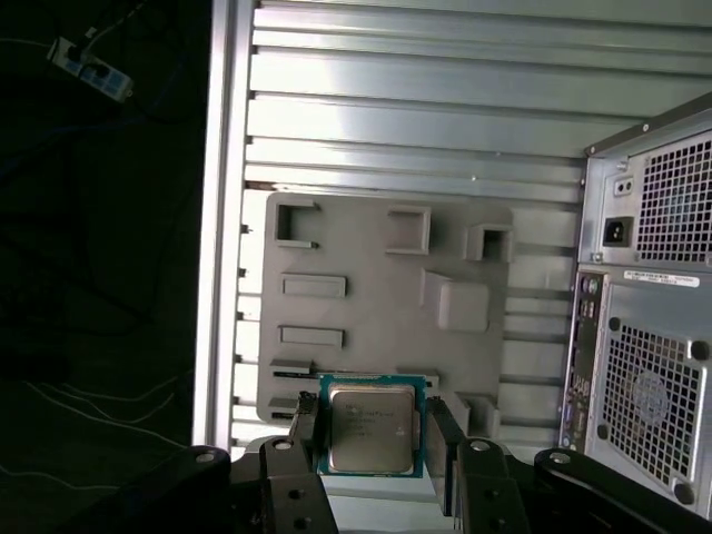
Distance of the grey parts tray at pixel column 367, row 278 from the lens? [inches]
15.4 in

Is it the case that the cpu at pixel column 369, row 428 lies farther from the camera than pixel column 476, row 130?
no

Does pixel column 616, row 382 or pixel column 669, row 314 sit farther from the camera?
pixel column 616, row 382

Checking: how far is the cpu at pixel column 369, row 428 from the grey parts tray at pixel column 367, row 278? [inches]
9.5 in

How far is pixel column 45, row 444 from me, looking through this camera? [inches]
51.1 in

